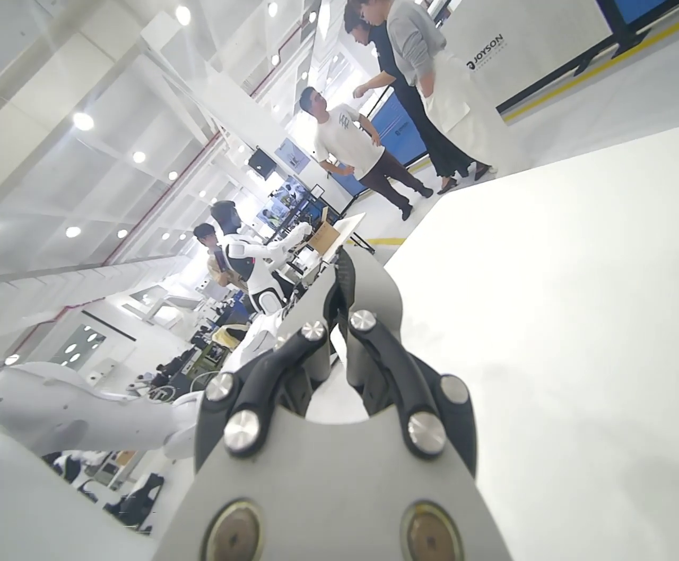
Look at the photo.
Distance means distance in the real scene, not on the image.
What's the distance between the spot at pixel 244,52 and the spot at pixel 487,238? 5.57 m
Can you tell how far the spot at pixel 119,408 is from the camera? 0.44 m
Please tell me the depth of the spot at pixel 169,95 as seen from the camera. 3.56 m
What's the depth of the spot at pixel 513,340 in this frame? 0.30 m
